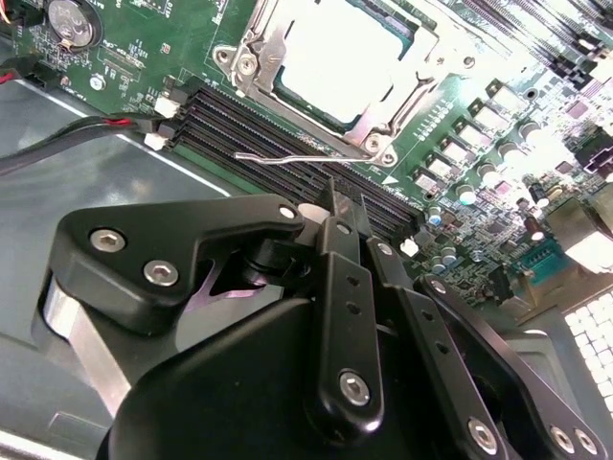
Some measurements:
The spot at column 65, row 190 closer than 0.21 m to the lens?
Yep.
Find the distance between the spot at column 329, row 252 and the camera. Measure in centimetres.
Roughly 10.1 cm.
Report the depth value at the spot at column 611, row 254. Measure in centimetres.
Roughly 17.6 cm.
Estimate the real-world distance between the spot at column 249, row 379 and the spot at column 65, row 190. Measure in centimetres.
Roughly 14.5 cm.
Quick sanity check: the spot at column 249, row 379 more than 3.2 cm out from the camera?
Yep.
